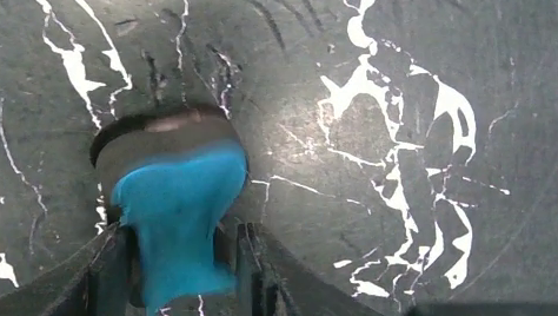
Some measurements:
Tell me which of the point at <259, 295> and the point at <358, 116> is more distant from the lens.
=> the point at <358, 116>
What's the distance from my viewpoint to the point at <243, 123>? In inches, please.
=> 6.7 inches
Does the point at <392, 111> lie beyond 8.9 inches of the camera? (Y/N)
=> N
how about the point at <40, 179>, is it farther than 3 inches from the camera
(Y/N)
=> Y
